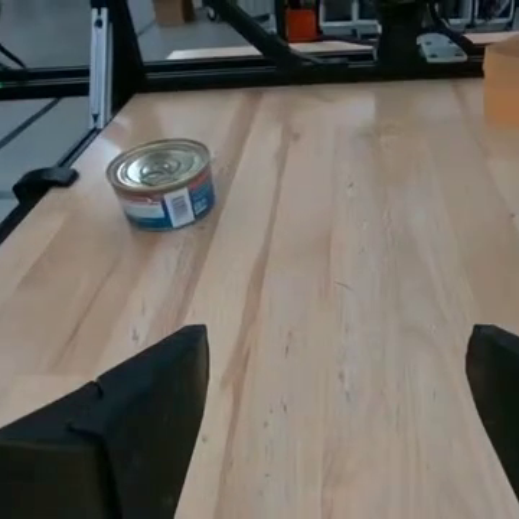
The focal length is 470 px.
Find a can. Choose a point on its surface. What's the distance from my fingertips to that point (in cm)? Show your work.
Where the fingertips would meet: at (336, 341), depth ≈ 10.9 cm
Can: at (159, 173), depth ≈ 37.5 cm
Ahead = object depth - fingertip depth = 37.5 - 10.9 = 26.6 cm
Right of the fingertips ≈ -11.6 cm
Down from the fingertips ≈ -8.9 cm
Distance = sqrt(ahead^2 + right^2 + down^2) = sqrt(26.6^2 + (-11.6)^2 + (-8.9)^2) = 30.4 cm
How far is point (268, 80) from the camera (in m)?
0.610
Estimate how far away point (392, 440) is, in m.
0.229
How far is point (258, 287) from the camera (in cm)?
32.2
